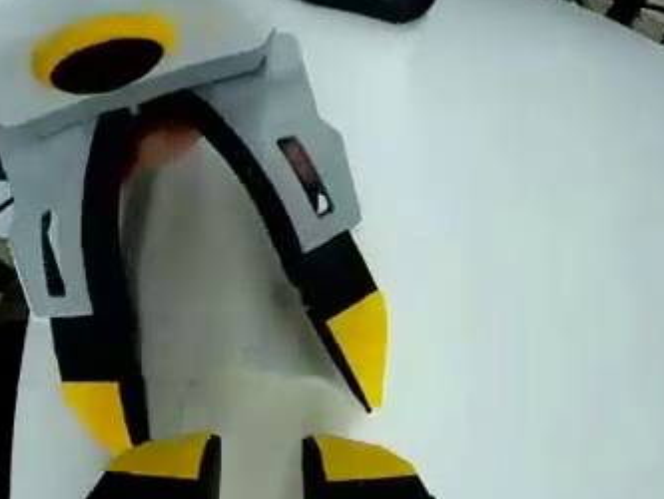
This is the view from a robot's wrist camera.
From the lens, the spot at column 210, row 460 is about 0.087 m away.
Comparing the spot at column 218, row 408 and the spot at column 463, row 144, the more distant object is the spot at column 463, row 144.
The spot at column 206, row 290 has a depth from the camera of 0.165 m.
